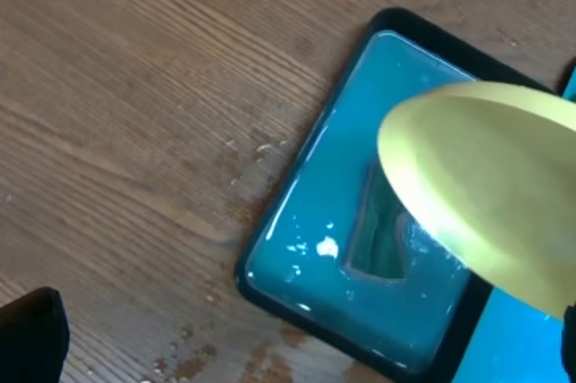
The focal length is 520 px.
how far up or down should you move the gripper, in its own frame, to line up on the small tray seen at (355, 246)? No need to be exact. Move the gripper 20 cm down.
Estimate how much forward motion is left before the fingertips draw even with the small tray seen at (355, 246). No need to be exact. Approximately 28 cm.
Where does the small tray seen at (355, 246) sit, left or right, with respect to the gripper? Right, judging by the image.
